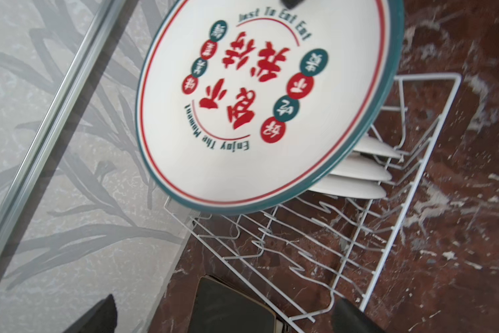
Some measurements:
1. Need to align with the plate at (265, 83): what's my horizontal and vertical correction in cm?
Go 3.3 centimetres right and 7.6 centimetres up.
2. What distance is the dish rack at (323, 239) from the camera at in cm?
Roughly 39.7 centimetres from the viewpoint.
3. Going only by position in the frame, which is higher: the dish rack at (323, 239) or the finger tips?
The dish rack at (323, 239) is higher in the frame.
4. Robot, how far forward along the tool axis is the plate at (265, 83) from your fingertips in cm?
11.8 centimetres from the fingertips.
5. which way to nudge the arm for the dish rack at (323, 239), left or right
Should be right.
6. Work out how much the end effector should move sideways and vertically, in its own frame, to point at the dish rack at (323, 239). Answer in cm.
The gripper should go 18.0 centimetres right and 17.2 centimetres down.
